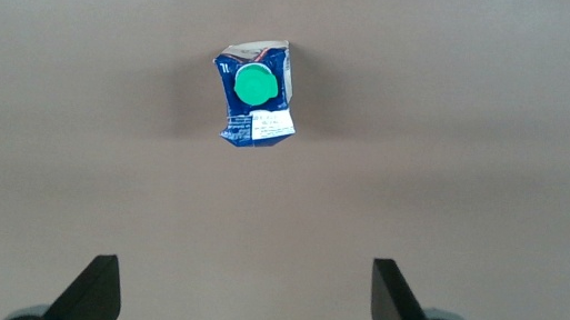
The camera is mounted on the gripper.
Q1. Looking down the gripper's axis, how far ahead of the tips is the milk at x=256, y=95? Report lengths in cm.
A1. 18.7

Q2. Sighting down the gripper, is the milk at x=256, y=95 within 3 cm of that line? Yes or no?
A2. No

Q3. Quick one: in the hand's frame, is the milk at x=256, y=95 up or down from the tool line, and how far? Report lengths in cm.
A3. up: 5.3

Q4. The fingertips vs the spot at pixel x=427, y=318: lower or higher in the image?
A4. Higher

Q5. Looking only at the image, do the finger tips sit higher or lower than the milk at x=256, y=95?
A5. Lower

